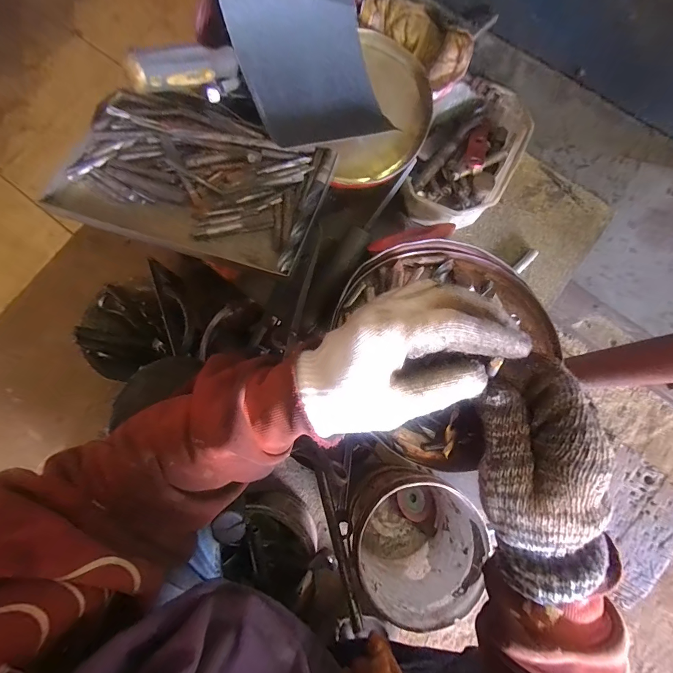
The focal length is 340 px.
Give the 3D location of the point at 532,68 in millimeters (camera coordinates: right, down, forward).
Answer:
(217, -297, 375)

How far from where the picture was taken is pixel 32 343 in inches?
28.53

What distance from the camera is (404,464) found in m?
0.605

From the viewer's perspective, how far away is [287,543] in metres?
0.607

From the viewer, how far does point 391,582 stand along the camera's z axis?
1.815ft

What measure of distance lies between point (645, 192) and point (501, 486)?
0.413 meters

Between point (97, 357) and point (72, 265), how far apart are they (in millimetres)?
349

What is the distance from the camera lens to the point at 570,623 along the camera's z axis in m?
0.211

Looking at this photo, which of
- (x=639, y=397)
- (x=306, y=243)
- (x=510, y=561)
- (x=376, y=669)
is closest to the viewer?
(x=510, y=561)

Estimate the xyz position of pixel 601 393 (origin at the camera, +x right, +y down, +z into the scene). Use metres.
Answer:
(0.539, 0.116, 0.687)

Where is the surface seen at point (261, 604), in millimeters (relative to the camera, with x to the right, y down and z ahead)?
(-58, 209, 264)

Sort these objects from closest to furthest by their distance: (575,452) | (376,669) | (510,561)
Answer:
(575,452) < (510,561) < (376,669)

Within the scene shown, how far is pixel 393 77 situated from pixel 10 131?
86.6 centimetres

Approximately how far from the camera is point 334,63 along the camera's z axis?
371mm

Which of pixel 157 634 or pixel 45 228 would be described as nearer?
pixel 157 634

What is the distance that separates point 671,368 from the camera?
0.401m

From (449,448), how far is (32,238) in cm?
89.9

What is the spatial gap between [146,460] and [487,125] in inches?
20.40

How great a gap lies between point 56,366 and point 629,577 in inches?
45.39

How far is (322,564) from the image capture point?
456 mm

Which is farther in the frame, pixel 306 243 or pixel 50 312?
pixel 50 312

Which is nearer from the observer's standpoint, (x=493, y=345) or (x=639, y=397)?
(x=493, y=345)

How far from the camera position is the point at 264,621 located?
252 millimetres
